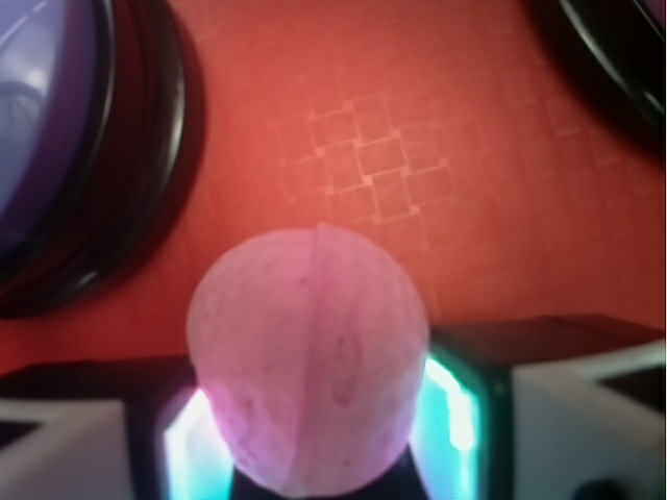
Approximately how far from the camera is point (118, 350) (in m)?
0.076

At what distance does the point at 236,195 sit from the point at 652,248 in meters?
0.094

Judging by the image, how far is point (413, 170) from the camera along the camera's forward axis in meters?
0.072

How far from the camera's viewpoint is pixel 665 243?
0.230 ft

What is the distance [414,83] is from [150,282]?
7.2cm

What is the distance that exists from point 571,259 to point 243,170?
2.90 inches

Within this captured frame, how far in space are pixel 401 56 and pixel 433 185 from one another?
0.095 feet

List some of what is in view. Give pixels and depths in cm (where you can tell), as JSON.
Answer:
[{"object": "pink ball", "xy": [307, 360]}, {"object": "red tray", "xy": [417, 155], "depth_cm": 7.2}]

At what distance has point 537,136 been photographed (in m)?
0.071

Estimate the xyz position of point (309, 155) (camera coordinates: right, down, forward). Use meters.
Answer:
(-0.002, -0.021, 0.073)

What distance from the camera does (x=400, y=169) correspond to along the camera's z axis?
2.85 inches

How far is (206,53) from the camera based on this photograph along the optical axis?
0.073 m

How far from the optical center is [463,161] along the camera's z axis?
7.2cm

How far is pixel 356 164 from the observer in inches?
2.86

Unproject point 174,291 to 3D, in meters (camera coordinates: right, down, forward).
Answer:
(-0.031, 0.008, 0.075)
